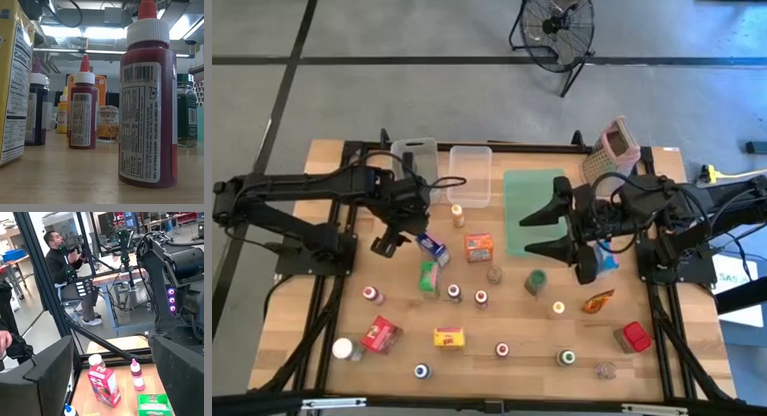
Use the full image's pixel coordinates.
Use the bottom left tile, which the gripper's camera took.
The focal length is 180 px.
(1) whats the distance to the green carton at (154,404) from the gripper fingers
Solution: About 37.2 cm.
